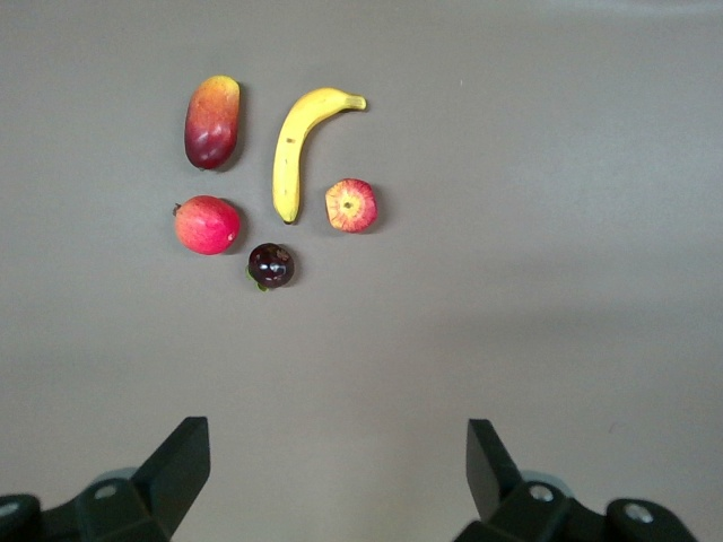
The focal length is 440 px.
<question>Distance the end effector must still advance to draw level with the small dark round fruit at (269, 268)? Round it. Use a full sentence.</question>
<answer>Looking down the gripper's axis, the fingertips are behind the small dark round fruit at (269, 268) by 16 inches.</answer>
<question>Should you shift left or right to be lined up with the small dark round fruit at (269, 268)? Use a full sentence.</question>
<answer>Measured against the claw, the small dark round fruit at (269, 268) lies left.</answer>
